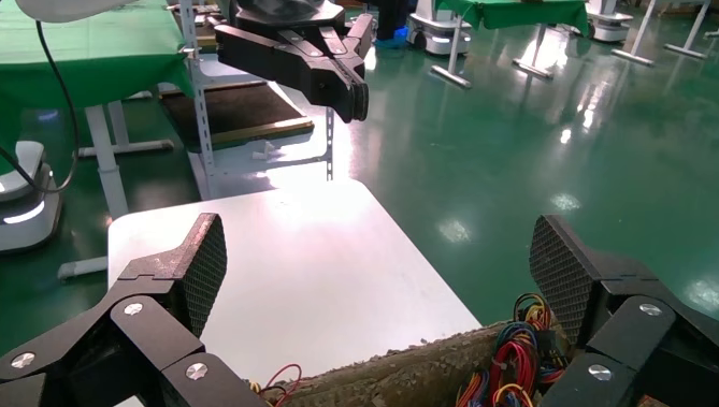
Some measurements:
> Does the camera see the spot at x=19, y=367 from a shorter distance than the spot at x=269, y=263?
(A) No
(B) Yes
(B)
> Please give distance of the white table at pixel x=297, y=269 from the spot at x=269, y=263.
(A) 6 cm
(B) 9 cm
(A)
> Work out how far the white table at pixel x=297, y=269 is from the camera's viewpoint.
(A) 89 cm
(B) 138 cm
(A)
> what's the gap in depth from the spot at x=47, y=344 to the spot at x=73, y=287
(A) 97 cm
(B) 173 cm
(B)
